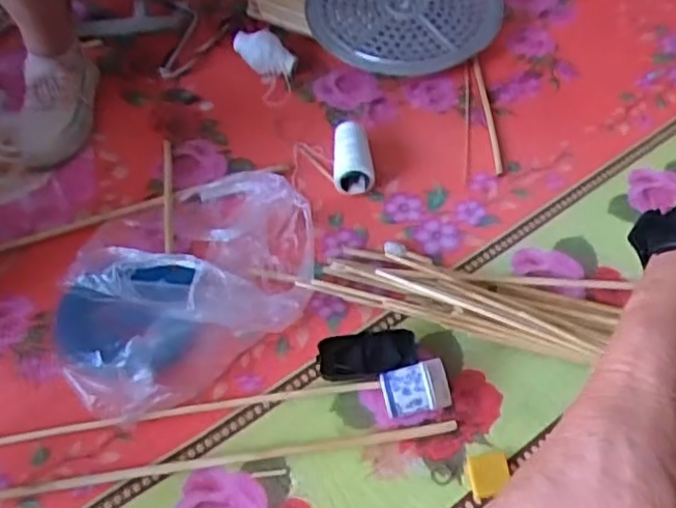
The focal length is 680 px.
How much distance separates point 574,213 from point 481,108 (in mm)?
234

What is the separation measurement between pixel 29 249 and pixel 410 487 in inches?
21.58

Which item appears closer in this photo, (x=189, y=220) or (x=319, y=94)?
(x=189, y=220)

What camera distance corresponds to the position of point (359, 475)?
68.6 cm

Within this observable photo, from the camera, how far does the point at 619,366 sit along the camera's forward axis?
9.35 inches

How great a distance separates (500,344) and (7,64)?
0.854 m

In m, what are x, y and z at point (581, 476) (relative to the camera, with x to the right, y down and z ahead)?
(0.078, 0.071, 0.214)

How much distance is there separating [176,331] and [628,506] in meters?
0.618

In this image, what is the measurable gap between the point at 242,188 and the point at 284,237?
92 mm

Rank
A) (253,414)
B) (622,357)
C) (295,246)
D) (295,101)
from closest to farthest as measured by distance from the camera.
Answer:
(622,357) < (253,414) < (295,246) < (295,101)

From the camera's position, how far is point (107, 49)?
1043 millimetres

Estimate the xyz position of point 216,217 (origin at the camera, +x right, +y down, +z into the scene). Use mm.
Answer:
(-155, -47, 881)

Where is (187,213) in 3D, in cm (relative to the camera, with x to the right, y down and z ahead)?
(-19.4, -5.3, 89.1)

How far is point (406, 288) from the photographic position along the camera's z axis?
0.797 meters

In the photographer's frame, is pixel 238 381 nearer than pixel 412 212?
Yes

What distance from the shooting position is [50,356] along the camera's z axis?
2.537 ft

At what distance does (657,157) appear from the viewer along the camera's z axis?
3.134 feet

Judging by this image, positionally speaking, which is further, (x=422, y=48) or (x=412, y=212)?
(x=422, y=48)

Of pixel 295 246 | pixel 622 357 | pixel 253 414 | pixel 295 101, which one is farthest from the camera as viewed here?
pixel 295 101

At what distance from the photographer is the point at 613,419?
0.723ft

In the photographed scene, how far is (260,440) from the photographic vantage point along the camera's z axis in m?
0.717

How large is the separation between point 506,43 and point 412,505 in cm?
82.2

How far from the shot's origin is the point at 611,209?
2.913ft
